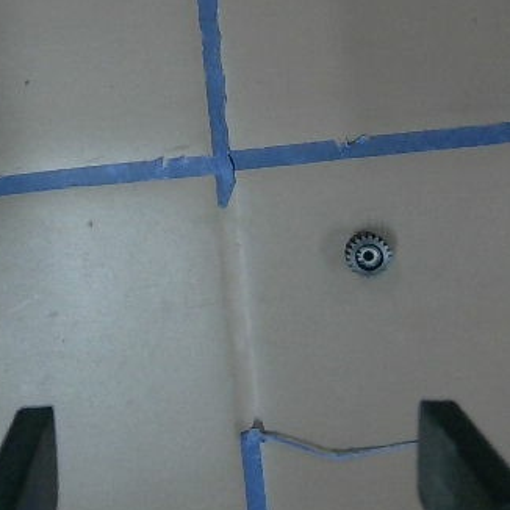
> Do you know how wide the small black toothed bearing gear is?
0.9in
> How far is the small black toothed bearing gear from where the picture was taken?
14.0in
